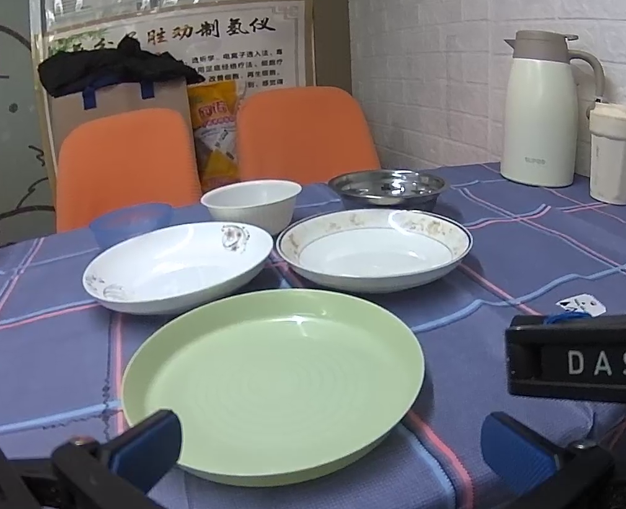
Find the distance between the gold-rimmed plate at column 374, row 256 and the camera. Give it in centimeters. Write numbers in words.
Forty-four centimetres
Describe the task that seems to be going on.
A gripper seems to be about to handle the plates and bowls on a table.
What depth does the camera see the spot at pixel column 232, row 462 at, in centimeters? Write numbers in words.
Twenty-two centimetres
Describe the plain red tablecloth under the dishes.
The tablecloth is not plain red; it is blue with pink and light blue lines.
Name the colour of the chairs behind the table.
Orange.
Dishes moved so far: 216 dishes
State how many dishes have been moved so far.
216 dishes.
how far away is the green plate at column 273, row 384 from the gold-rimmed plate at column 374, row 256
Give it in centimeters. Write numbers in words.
Twenty centimetres
